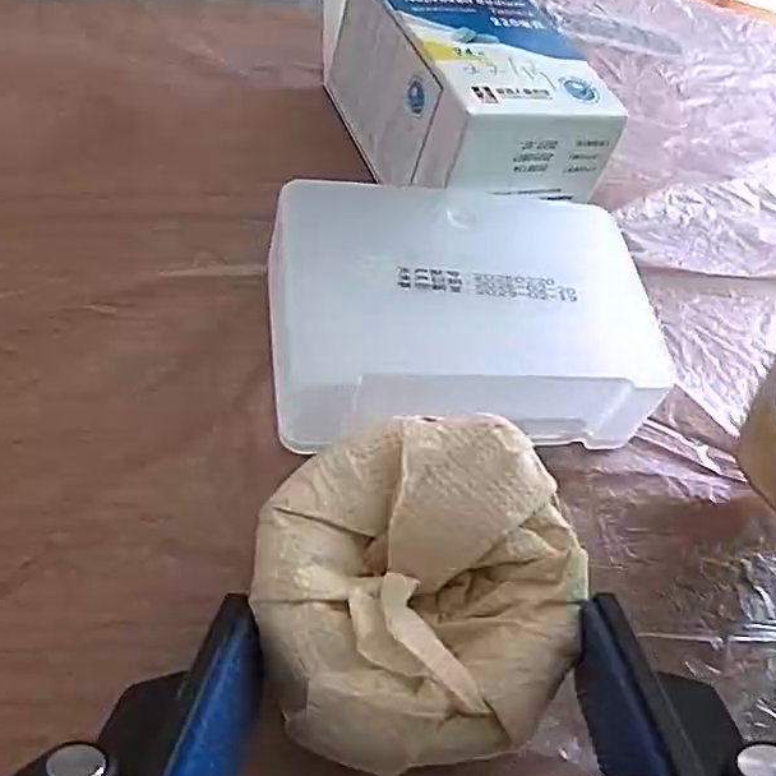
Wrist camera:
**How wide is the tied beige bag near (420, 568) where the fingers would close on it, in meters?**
Approximately 0.050 m.

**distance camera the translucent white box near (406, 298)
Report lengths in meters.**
0.149 m, roughly.

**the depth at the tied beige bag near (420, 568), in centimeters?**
11.2 cm from the camera.

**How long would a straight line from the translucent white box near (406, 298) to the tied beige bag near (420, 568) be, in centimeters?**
approx 5.8 cm

